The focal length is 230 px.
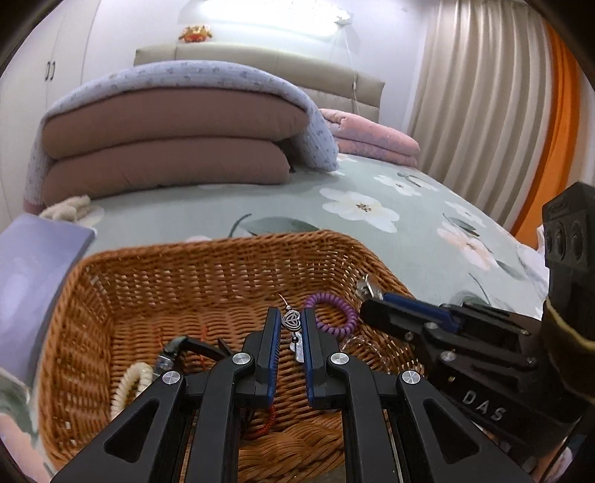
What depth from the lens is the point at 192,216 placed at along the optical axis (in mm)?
340

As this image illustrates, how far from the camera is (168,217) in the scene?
327 mm

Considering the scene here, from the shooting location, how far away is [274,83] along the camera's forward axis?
15.31 inches

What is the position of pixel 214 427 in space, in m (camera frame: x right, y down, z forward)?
(-0.021, 0.046, 0.045)

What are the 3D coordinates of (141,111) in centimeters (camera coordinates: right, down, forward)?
(-28.6, -26.9, 29.8)

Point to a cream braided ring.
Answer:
[130,386]

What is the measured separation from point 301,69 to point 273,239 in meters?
1.561

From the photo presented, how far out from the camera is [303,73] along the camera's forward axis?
119.8 cm

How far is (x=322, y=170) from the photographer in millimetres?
660

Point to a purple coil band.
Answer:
[336, 312]

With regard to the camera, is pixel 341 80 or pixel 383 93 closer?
pixel 341 80

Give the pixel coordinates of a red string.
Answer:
(269,425)

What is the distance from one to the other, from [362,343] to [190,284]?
0.160 meters

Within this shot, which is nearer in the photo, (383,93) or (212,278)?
(212,278)

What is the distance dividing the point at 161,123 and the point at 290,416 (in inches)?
19.04

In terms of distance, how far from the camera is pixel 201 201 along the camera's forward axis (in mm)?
384

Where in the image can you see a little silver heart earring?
(292,321)

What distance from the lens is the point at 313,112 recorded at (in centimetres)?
47.5

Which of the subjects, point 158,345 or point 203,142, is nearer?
point 158,345

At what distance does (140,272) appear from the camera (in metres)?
0.166

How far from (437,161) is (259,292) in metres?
1.983
